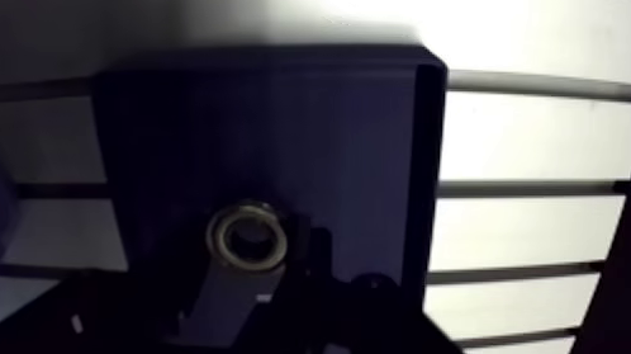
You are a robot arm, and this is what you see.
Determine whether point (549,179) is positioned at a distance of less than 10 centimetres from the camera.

No.

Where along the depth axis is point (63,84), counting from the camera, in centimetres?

19.4 centimetres.

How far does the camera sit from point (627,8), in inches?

6.8 inches.

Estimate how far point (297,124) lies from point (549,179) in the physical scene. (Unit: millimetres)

120 millimetres.

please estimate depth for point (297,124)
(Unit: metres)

0.192 metres.

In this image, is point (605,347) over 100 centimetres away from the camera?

Yes.

